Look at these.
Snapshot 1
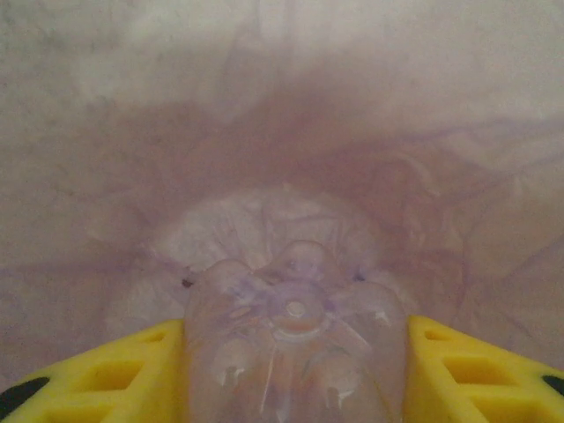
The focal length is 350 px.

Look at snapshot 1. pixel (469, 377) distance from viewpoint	6.6 cm.
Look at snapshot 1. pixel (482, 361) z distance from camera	6.5 cm.
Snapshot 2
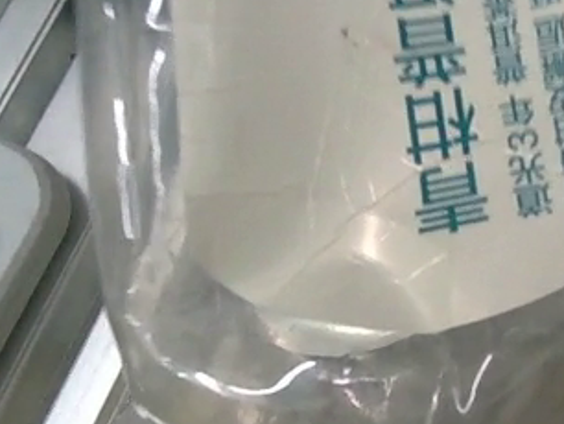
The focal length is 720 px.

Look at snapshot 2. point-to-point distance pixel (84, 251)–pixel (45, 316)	1.3 cm.
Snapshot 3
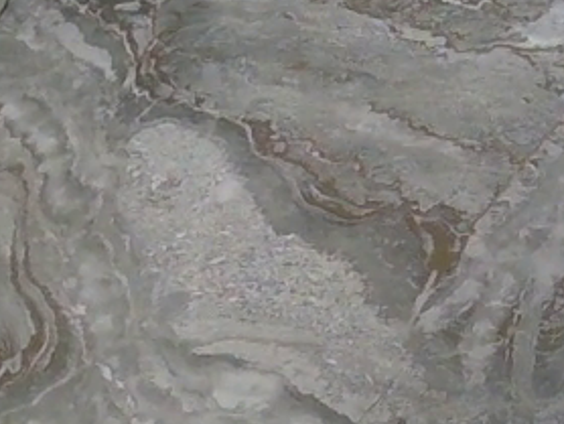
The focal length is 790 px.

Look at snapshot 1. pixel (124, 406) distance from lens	5.5 cm.
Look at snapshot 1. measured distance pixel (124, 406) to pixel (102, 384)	1.4 cm.
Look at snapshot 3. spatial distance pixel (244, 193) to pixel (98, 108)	10.5 cm.
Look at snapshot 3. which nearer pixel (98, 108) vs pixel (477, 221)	Pixel (477, 221).
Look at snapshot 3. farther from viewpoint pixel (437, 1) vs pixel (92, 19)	Pixel (92, 19).
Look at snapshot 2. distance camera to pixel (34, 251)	12.7 cm.
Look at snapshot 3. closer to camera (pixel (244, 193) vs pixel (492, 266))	Pixel (492, 266).
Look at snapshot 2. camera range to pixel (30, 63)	15.1 cm.
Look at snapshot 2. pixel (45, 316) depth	13.0 cm.
